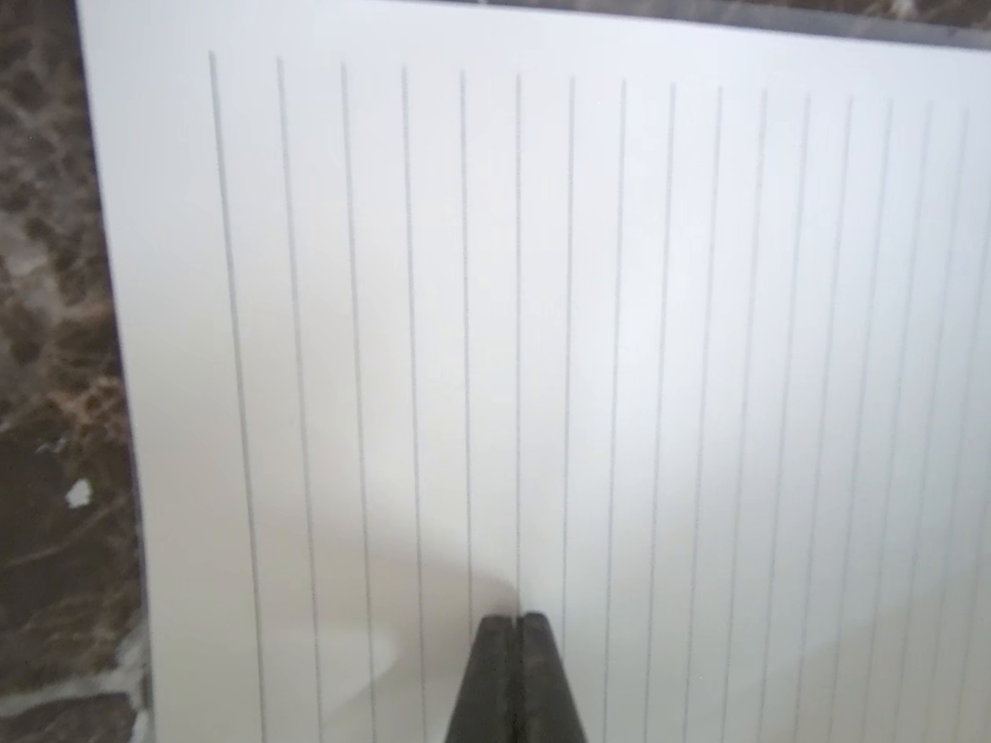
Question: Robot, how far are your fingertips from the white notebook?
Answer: 6.8 centimeters

